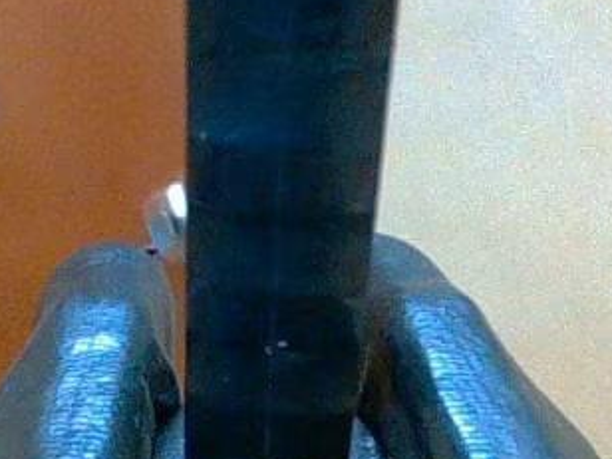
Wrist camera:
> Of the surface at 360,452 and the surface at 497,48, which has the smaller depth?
the surface at 360,452
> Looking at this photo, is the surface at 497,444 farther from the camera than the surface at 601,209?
no
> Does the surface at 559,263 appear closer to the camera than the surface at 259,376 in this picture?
no
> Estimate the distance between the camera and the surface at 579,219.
542 millimeters
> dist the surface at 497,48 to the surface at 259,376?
505 millimeters
